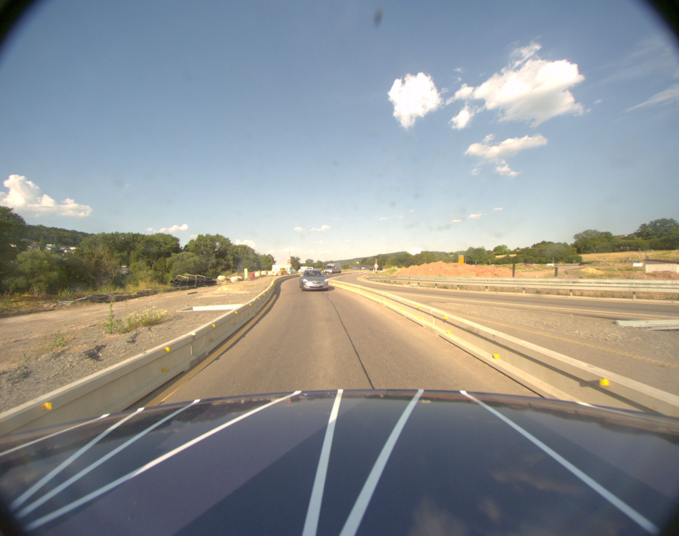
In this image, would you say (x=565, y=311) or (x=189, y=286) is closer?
(x=565, y=311)

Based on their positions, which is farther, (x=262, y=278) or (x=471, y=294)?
(x=262, y=278)

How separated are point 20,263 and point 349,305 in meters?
117

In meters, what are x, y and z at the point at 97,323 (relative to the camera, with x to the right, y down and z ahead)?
(-9.11, 1.99, 8.92)

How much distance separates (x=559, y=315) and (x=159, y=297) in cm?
2286

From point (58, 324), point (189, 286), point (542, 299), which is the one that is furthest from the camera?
point (189, 286)

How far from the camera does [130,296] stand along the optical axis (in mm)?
17929

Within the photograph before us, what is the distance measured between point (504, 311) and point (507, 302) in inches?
111

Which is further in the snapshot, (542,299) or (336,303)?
(542,299)

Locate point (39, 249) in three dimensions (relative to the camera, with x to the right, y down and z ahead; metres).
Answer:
(-95.90, -6.62, 75.83)

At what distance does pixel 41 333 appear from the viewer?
766 cm

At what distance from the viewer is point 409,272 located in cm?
4333

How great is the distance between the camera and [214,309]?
397 inches

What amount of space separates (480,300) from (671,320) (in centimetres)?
551

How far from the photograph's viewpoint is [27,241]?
77.6 m

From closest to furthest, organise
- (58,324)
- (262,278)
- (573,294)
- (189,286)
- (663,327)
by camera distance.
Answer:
(663,327), (58,324), (573,294), (189,286), (262,278)

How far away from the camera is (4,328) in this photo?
862 centimetres

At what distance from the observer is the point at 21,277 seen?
7506 centimetres

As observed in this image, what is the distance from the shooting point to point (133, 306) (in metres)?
13.4

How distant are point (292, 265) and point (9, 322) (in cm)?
6580

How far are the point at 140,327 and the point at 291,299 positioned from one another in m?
6.76

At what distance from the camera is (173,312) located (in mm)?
9821

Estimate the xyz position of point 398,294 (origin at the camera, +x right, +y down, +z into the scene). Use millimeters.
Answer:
(3475, 1456, 14457)
